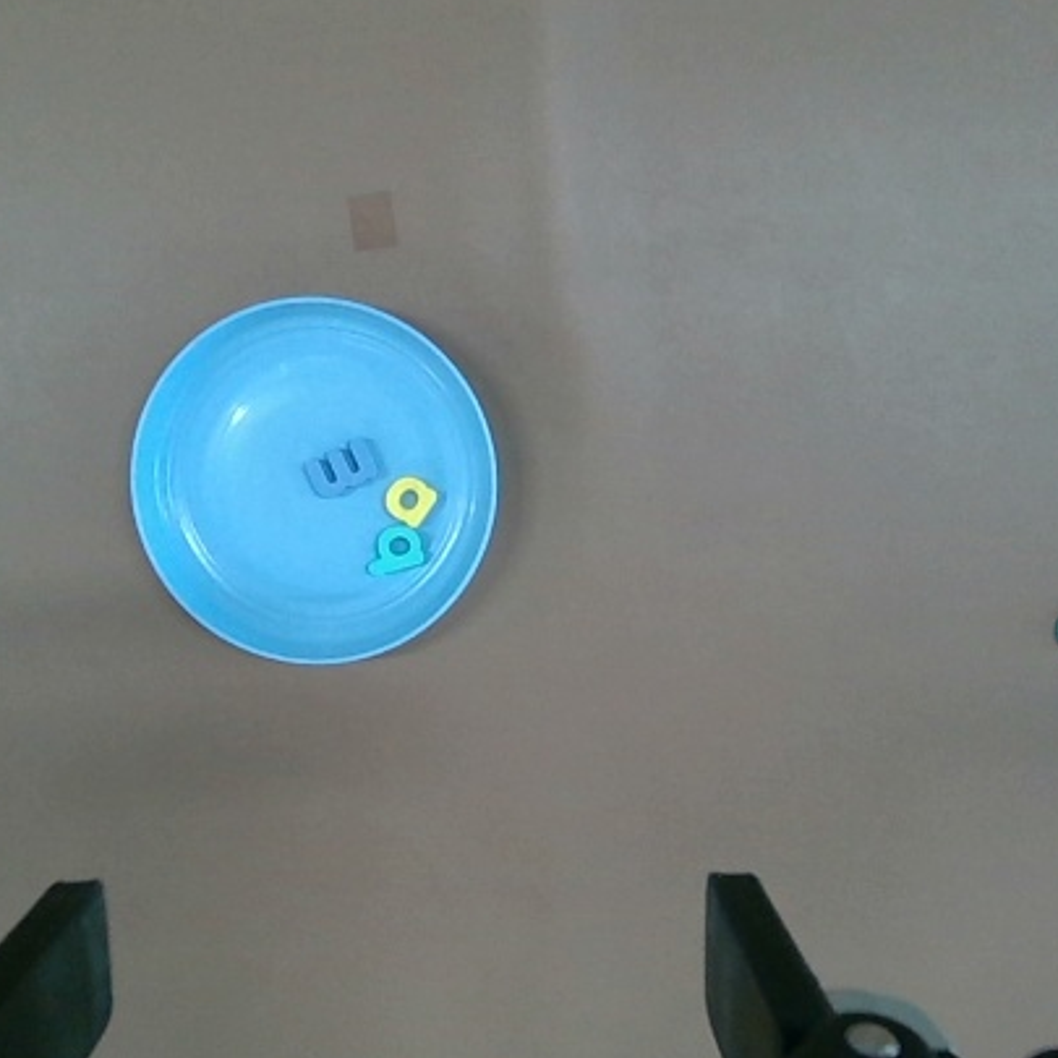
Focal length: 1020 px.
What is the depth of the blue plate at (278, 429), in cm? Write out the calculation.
Real size ~ 19.7 cm
Opposite edges: (131, 480), (495, 480)
Size in pixels = 495 - 131 = 364 px
Depth = focal length * real size / size in pixels = 1020 * 19.7 / 364 = 55.2 cm
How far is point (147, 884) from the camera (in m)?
0.599
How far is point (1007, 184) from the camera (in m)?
0.544
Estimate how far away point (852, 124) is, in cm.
54.2
